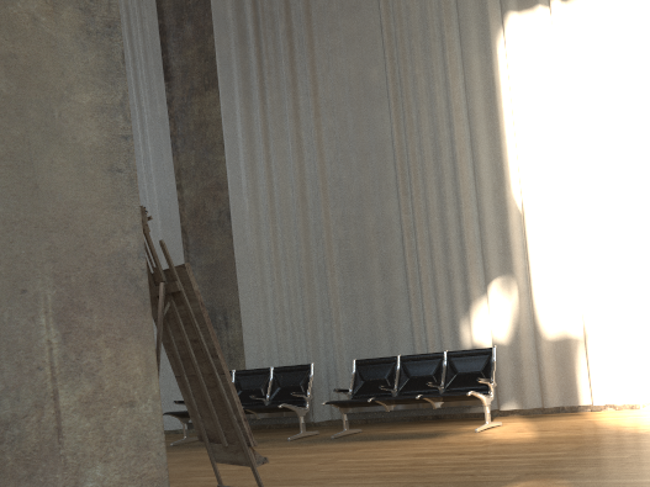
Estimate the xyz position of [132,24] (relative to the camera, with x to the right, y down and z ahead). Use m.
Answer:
(-2.58, -2.96, 15.37)

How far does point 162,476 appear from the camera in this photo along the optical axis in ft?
16.3

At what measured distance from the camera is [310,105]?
44.3 feet

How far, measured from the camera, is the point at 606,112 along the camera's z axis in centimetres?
1128

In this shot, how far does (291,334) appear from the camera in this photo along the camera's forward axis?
541 inches

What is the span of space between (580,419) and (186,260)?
20.7ft

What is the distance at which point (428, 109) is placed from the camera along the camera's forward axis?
12615 millimetres

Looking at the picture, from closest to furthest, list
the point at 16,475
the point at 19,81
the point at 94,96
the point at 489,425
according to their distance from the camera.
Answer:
1. the point at 16,475
2. the point at 19,81
3. the point at 94,96
4. the point at 489,425

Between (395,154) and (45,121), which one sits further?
(395,154)

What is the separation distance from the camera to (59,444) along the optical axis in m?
4.55

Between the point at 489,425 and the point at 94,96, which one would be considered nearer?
the point at 94,96

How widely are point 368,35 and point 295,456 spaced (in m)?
5.32

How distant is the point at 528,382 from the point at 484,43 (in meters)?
3.81

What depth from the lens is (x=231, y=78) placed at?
1433cm

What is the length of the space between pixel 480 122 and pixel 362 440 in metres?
3.79

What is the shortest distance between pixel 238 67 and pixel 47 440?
1018 centimetres

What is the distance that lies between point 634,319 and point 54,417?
785 centimetres

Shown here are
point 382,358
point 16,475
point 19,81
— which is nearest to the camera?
point 16,475

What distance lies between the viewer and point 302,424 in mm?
12294

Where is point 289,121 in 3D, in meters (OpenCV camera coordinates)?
(-0.42, -1.50, 13.69)

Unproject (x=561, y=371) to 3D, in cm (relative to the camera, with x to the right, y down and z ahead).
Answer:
(257, 139, 1155)

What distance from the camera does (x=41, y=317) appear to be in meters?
4.57

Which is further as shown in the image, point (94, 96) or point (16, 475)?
point (94, 96)
